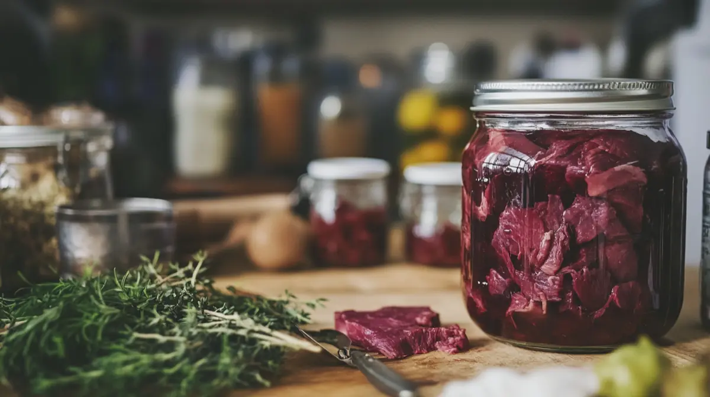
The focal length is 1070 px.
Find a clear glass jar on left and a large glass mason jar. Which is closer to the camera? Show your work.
Clear glass jar on left: pixel (348, 211), depth ≈ 69.0 cm
Large glass mason jar: pixel (572, 213), depth ≈ 47.2 cm
Comparison: 47.2 < 69.0
Closer to the camera: large glass mason jar
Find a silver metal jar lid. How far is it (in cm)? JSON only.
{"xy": [573, 96], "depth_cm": 47.8}
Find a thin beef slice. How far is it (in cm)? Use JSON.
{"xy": [400, 332], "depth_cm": 49.7}
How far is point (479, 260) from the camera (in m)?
0.50
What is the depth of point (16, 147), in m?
0.58
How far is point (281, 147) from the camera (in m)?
0.97
